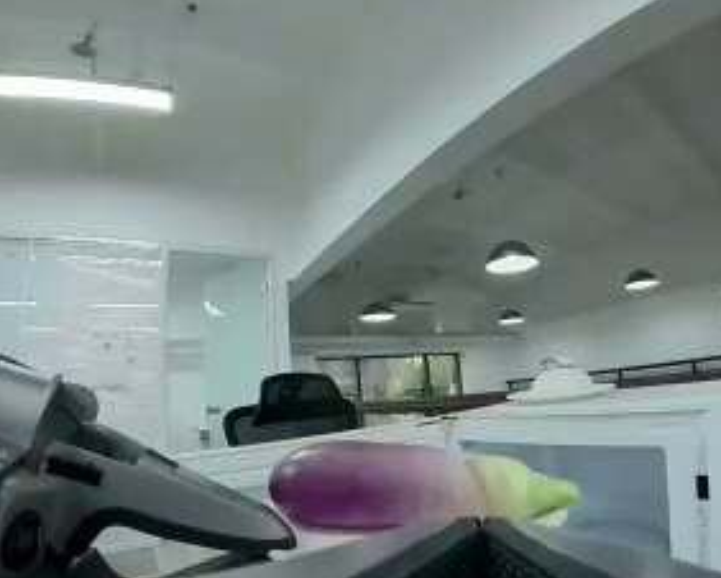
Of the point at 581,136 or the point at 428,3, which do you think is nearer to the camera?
the point at 428,3

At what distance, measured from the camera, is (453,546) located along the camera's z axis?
3.20 inches

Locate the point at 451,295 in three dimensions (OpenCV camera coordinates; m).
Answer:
(1.269, 0.079, 5.409)

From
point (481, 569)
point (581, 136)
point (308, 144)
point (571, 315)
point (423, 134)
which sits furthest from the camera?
point (571, 315)

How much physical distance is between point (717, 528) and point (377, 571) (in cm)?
28.9

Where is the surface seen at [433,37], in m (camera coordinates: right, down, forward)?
(0.320, -1.401, 1.969)

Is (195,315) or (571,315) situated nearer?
(195,315)

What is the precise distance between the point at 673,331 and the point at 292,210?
4862 mm

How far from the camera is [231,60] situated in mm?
2876

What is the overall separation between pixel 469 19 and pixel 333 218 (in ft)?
5.345

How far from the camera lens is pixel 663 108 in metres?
2.448

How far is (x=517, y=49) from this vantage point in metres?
1.373

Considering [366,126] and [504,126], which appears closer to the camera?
[504,126]

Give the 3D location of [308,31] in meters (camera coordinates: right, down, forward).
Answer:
(-0.452, -1.782, 2.597)

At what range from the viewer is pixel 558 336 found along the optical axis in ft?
15.617

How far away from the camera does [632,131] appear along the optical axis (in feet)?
9.165

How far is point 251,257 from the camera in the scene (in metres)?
3.667

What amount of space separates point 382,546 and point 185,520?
0.316ft

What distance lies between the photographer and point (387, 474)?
16.9cm

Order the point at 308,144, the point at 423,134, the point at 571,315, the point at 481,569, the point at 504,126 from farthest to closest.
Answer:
1. the point at 571,315
2. the point at 308,144
3. the point at 423,134
4. the point at 504,126
5. the point at 481,569

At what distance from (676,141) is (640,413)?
3.929 metres

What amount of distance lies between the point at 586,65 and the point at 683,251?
4.288 metres

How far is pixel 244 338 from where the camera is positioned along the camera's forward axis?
3.761m
